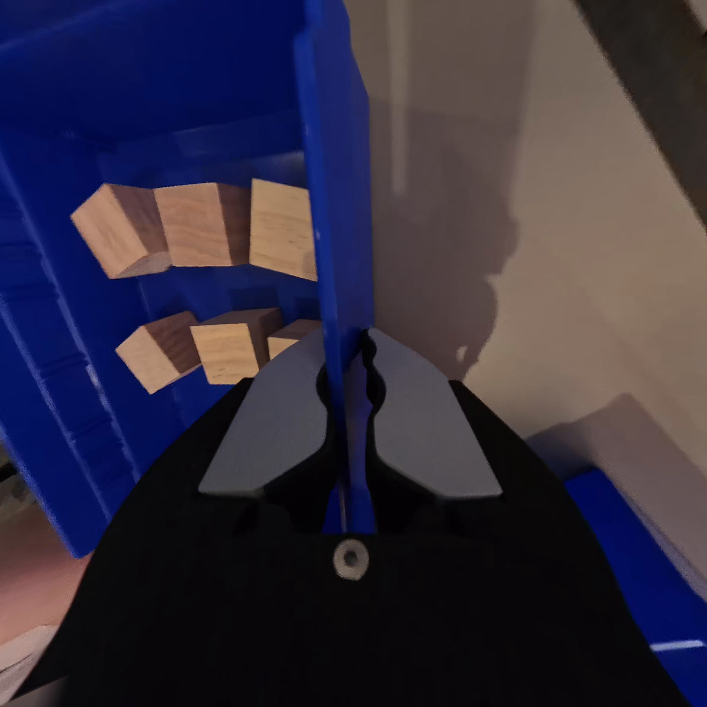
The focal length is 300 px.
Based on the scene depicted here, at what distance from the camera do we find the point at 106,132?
169 millimetres

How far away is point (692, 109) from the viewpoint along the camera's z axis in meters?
0.12

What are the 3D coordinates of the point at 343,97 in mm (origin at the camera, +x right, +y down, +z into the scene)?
(-3, -80, 93)

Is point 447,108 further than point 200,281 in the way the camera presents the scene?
No

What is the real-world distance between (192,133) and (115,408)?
0.616 feet

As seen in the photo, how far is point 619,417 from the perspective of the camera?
16.7 centimetres

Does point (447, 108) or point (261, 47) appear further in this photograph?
point (447, 108)

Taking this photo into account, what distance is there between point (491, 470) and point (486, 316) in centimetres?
11.9

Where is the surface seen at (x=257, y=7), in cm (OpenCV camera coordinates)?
(-3.2, -11.3, 9.7)

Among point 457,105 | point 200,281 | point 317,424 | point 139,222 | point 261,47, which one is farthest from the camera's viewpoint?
point 200,281

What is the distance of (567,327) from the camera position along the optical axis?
158 millimetres

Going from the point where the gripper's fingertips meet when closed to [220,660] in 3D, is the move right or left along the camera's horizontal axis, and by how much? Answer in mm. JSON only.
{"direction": "left", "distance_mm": 17}

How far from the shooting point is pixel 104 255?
167 millimetres

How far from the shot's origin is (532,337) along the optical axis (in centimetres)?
16.5

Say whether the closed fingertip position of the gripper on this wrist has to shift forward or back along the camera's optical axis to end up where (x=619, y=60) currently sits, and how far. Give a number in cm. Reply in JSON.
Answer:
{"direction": "back", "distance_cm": 2.6}

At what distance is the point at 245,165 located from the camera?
165mm

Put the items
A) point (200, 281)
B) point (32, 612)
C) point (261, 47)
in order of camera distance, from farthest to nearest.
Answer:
point (32, 612)
point (200, 281)
point (261, 47)

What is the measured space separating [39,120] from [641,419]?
0.36 m

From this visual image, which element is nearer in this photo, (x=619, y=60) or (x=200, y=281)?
(x=619, y=60)

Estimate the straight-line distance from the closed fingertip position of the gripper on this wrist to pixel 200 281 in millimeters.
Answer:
127

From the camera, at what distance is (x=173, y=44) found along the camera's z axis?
0.11 metres

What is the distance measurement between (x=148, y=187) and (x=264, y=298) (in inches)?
3.81

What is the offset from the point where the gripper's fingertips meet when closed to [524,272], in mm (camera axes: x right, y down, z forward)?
(89, -32, 11)

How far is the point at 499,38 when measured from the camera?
4.88 inches

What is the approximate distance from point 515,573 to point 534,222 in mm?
152

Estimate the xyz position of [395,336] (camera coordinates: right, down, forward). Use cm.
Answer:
(2.6, -1.1, 18.7)

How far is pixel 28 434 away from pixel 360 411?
20.0cm
